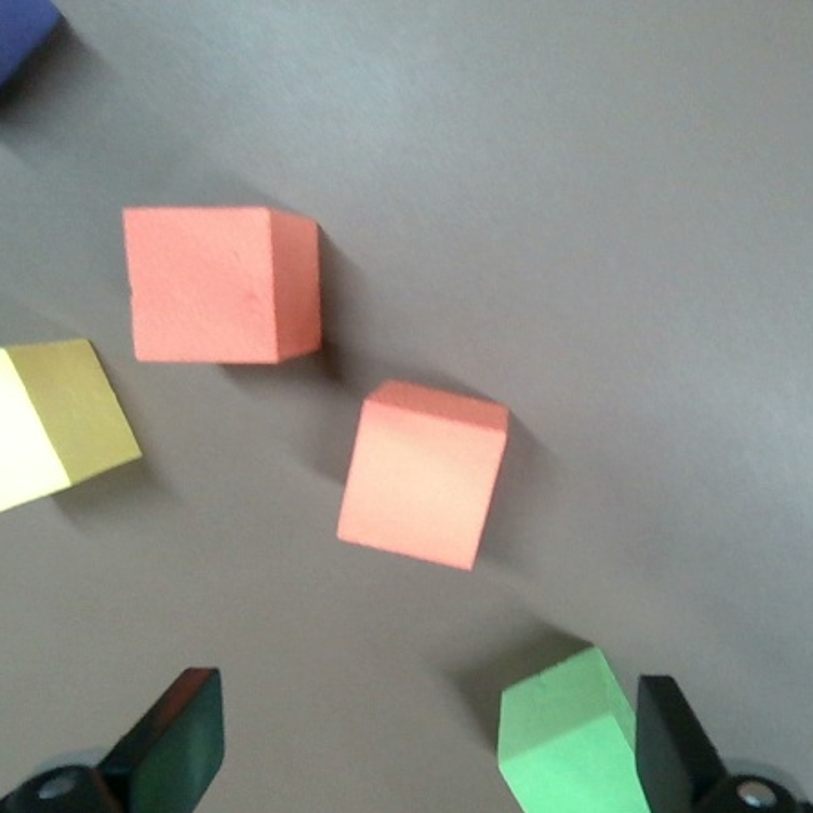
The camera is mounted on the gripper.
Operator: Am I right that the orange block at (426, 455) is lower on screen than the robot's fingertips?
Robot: no
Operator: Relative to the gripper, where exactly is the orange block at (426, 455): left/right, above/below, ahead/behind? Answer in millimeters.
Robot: left 10 mm, up 46 mm, forward 131 mm
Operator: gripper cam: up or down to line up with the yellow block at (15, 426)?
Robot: up
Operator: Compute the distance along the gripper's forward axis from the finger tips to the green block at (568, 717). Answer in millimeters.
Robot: 155 mm
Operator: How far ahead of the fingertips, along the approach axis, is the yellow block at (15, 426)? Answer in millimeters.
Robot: 141 mm
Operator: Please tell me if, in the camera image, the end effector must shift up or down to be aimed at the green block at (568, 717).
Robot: down
